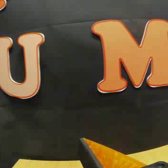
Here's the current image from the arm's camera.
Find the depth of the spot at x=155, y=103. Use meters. about 0.653 m
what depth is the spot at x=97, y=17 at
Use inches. about 24.1 in
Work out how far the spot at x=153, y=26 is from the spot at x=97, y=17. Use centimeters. about 25.6 cm
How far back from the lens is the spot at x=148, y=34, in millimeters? about 593 mm
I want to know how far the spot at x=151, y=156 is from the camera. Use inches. about 23.4 in
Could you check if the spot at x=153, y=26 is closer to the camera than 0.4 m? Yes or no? no
